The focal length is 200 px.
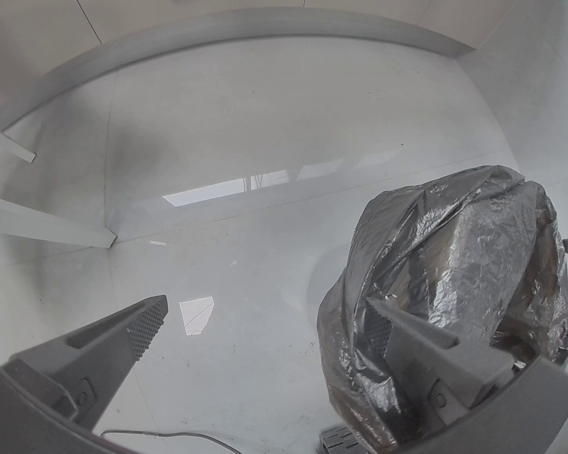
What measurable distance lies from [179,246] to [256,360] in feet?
0.712

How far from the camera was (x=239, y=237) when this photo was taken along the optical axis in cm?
31.0

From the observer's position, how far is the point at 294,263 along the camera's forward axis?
12.50 inches

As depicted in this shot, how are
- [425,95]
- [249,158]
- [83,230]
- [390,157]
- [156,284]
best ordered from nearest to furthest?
[83,230] < [156,284] < [249,158] < [390,157] < [425,95]

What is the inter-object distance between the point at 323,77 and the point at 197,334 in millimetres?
574

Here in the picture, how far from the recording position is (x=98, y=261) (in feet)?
0.861

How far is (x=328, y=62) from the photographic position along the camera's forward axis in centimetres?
40.4

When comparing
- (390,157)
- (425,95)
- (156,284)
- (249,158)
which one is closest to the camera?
(156,284)

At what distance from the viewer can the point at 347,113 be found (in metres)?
0.382

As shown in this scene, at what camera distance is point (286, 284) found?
12.24 inches

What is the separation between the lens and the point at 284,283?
1.020 feet

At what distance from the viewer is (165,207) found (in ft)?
0.975

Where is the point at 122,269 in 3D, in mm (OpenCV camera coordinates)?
(-263, 78, 270)

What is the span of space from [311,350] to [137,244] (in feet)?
1.082

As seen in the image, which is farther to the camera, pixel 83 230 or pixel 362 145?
pixel 362 145

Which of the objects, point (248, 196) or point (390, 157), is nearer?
point (248, 196)

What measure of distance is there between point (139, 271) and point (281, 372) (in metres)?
0.278

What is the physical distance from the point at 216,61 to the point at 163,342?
585 millimetres

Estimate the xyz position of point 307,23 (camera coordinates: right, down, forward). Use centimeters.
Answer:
(8.2, -52.5, 37.2)

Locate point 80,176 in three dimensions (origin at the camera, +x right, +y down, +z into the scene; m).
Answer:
(-0.407, -0.091, 0.272)

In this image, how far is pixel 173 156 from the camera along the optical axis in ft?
1.021

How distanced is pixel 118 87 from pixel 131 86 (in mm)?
40

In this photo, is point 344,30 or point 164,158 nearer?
point 164,158
